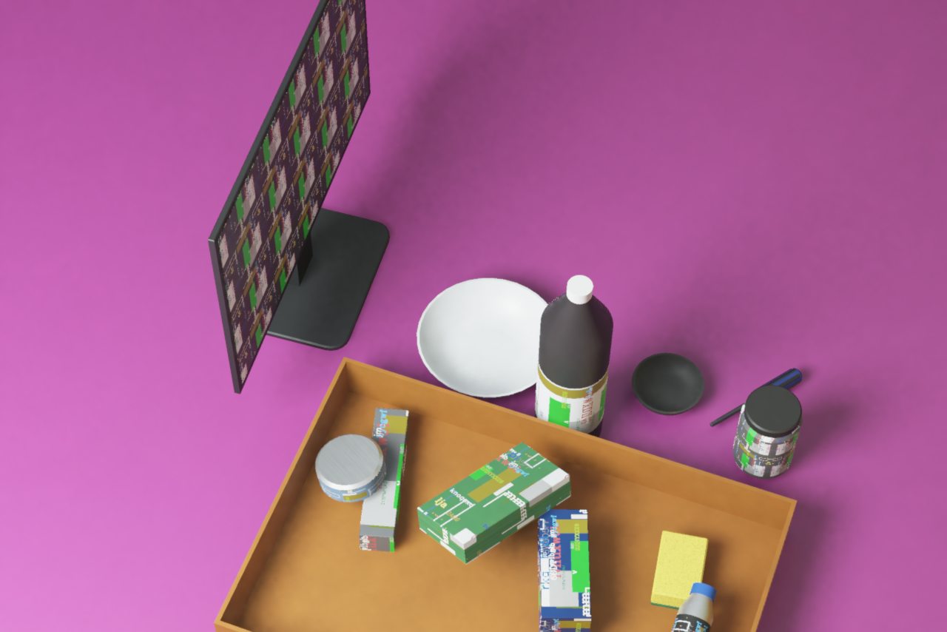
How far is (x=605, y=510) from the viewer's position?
8.202ft

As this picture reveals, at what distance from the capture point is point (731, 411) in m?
2.572

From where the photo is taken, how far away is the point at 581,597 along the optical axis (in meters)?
2.356

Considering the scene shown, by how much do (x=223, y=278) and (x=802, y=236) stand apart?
0.876m

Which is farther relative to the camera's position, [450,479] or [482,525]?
[450,479]

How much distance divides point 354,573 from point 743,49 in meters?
1.029

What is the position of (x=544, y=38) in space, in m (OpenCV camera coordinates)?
(0.105, -0.413, 2.956)

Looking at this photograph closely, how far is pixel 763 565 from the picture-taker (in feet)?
8.062

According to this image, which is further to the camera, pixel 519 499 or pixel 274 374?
pixel 274 374

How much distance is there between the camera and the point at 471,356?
8.626 feet

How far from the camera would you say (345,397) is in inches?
101.90

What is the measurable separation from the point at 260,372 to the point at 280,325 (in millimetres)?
74

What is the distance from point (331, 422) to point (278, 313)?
191 millimetres

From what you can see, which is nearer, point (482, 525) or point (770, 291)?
point (482, 525)

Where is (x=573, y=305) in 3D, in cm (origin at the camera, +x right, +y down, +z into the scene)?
(11.7, -1.3, 232.8)

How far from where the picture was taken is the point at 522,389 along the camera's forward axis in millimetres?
2555

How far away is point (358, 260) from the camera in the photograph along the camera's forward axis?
8.892 feet
